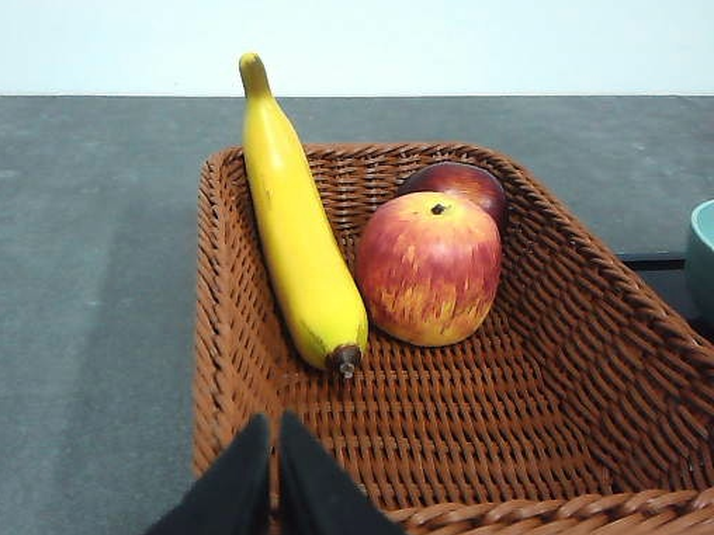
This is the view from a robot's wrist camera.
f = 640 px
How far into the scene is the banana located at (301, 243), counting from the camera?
32.2cm
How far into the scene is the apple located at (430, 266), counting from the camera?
29.0cm
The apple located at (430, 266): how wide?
6.7cm
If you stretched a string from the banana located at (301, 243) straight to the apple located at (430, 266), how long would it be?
6.7cm
